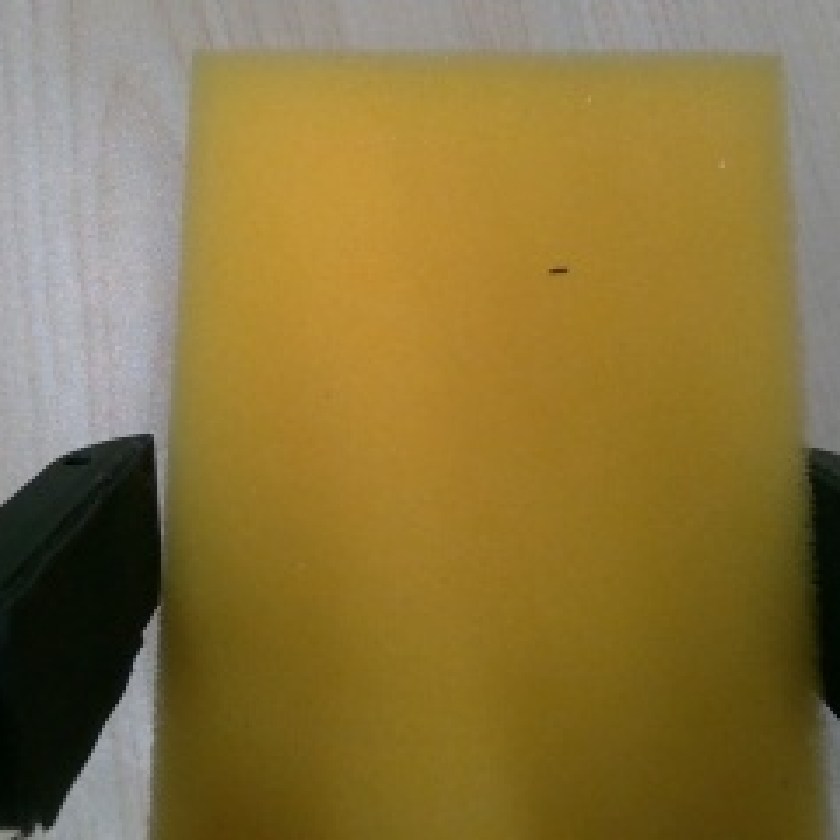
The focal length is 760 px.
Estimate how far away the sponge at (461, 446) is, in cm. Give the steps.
True size ~ 6.2 cm
Edge pixels: (173, 446), (803, 446)
Apparent size = 803 - 173 = 630 px
Depth = focal length * true size / apparent size = 760 * 6.2 / 630 = 7.5 cm
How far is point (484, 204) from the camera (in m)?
0.086
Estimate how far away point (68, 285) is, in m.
0.122
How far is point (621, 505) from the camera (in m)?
0.071
